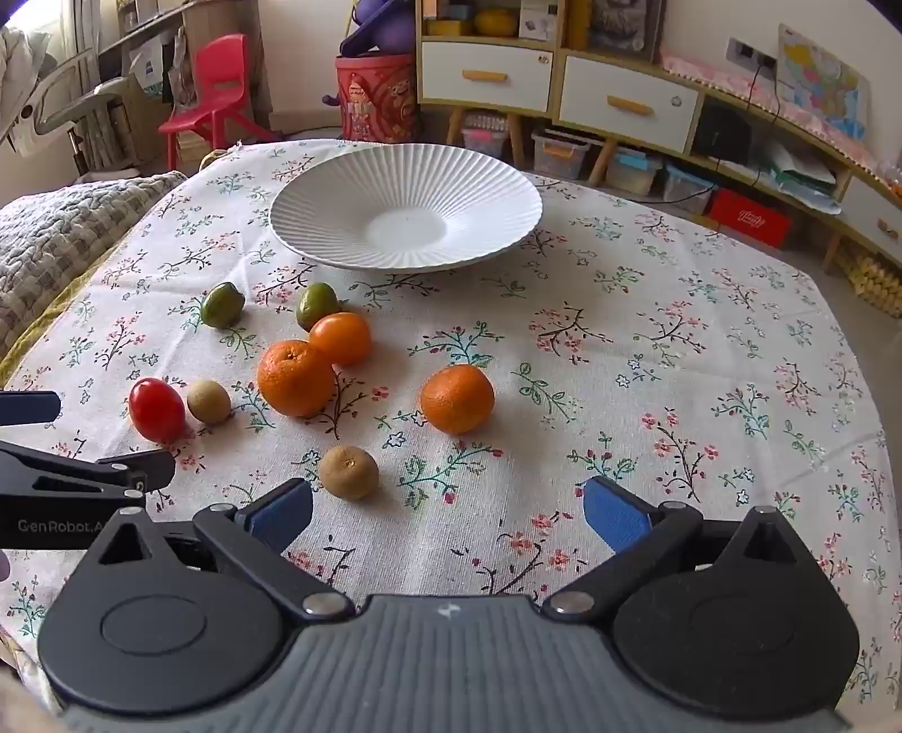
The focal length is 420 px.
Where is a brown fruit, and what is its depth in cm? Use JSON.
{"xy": [348, 472], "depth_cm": 17.6}
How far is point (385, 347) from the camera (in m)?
0.248
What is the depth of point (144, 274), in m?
0.292
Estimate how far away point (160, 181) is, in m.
0.399
